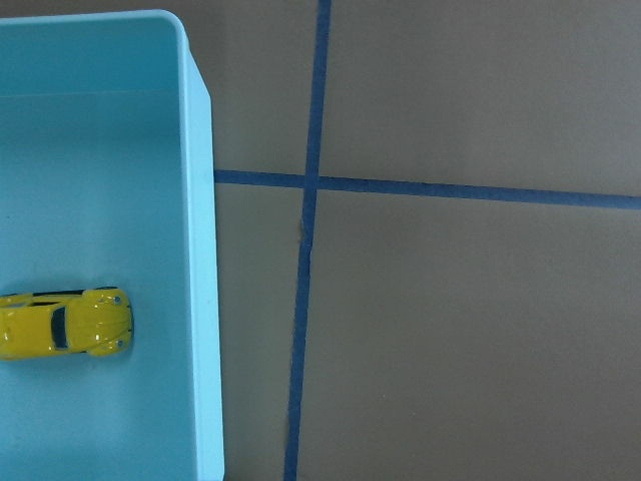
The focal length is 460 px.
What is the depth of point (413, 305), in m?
0.360
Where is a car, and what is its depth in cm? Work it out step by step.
Position in the image: (43, 325)
Opposite edges: (64, 291), (67, 354)
Size in the image = √((67 - 64)² + (354 - 291)²) = 63 px
Physical size ≈ 4.5 cm
Depth = focal length × physical size / size in the image = 460 × 4.5 / 63 = 32.9 cm
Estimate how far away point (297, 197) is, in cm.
35.8
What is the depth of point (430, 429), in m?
0.361
